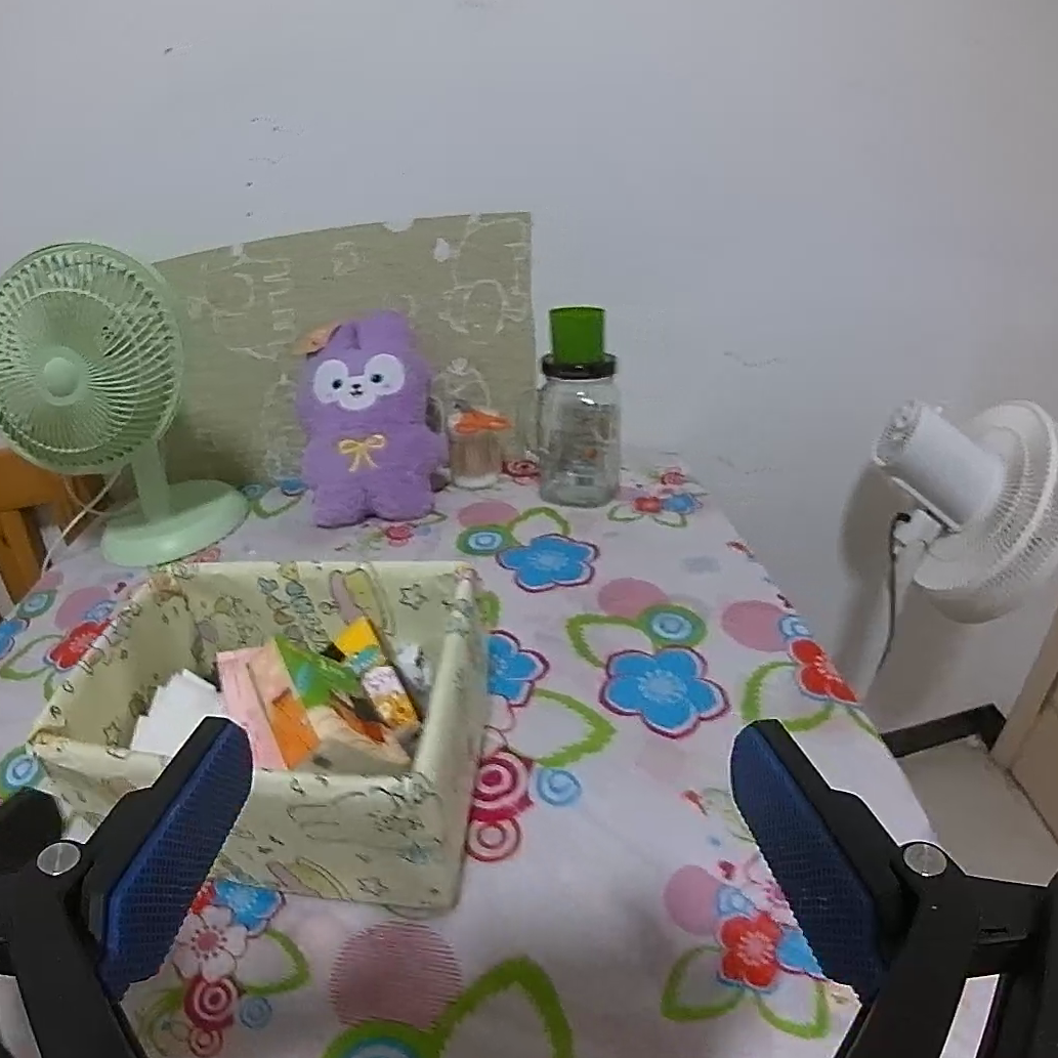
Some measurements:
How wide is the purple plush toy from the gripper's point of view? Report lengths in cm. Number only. 12.6
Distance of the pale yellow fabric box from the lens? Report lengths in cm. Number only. 21.9
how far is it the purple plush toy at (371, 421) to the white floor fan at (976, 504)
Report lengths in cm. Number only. 67.3
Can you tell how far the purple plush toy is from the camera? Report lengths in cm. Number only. 57.9
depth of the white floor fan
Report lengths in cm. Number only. 56.4
